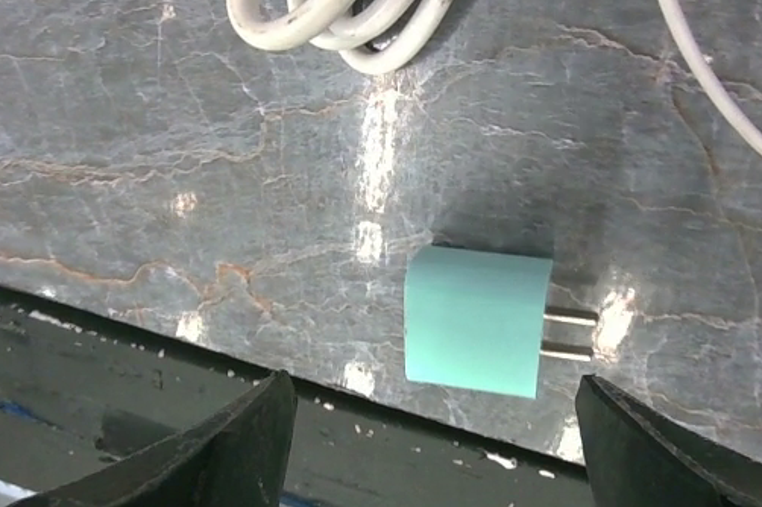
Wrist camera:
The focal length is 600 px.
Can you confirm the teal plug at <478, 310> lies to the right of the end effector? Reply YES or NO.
YES
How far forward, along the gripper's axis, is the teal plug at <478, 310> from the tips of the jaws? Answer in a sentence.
In the gripper's forward direction, the gap from the tips to the teal plug at <478, 310> measures 0.030 m.
